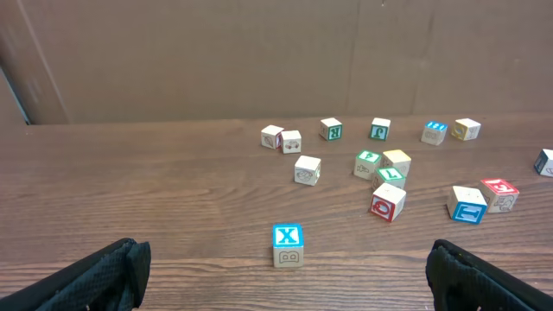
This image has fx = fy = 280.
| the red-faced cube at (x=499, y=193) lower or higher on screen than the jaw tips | higher |
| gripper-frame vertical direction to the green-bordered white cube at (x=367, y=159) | down |
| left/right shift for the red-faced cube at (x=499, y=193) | right by 26.5 cm |
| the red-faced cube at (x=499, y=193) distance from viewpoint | 33.1 cm |
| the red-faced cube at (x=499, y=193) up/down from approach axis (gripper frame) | down by 11.4 cm |
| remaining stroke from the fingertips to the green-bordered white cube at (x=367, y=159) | 28.6 cm |
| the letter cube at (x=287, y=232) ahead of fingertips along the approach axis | 14.7 cm |
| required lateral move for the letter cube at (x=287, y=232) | right |
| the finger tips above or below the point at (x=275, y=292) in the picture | above |
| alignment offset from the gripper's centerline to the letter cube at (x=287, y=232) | right by 1.0 cm, then down by 12.0 cm |
